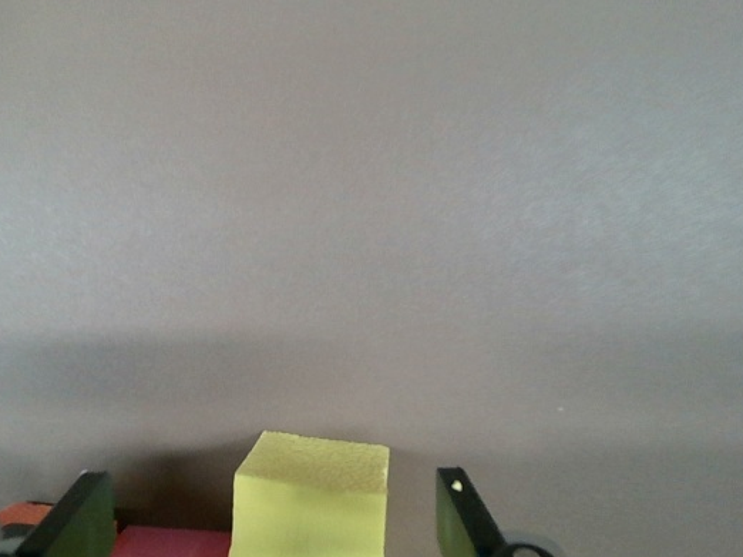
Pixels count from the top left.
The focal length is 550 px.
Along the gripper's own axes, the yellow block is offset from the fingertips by 0.4 inches right, 1.3 inches down and 1.1 inches forward.
